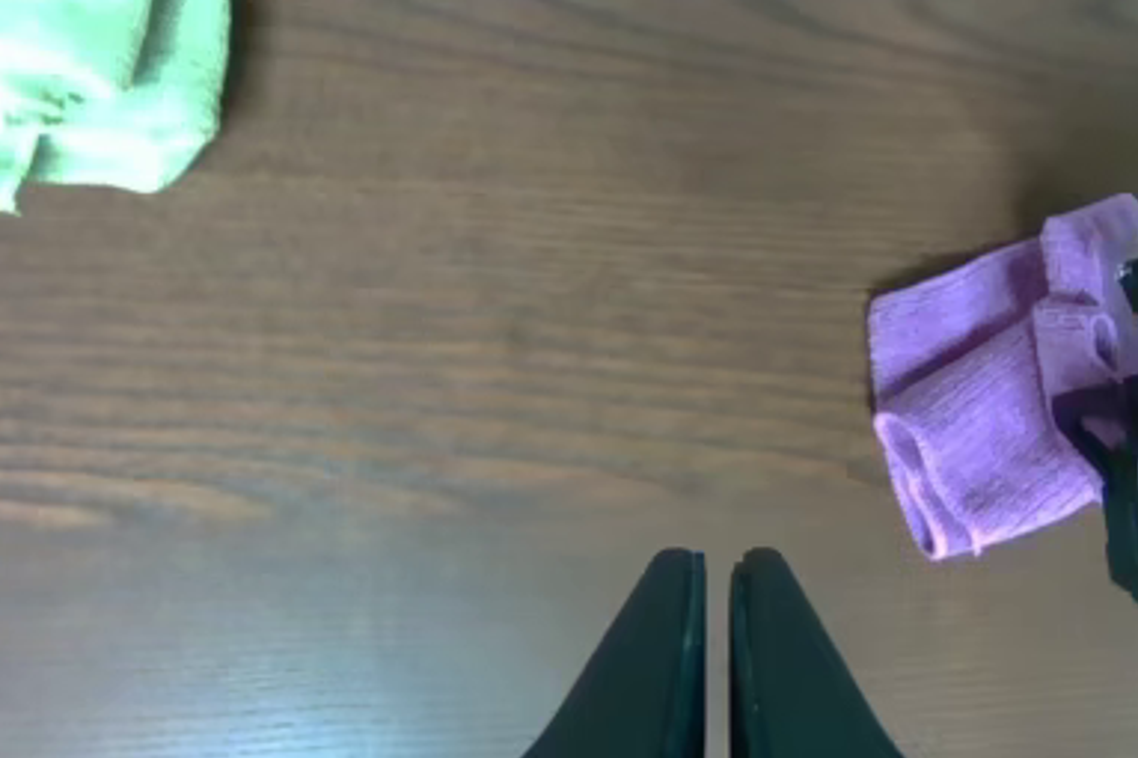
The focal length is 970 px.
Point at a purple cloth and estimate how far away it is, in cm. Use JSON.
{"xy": [1011, 331], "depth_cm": 43.7}
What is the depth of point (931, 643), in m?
0.430
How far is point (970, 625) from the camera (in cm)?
43.5
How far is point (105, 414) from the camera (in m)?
0.381
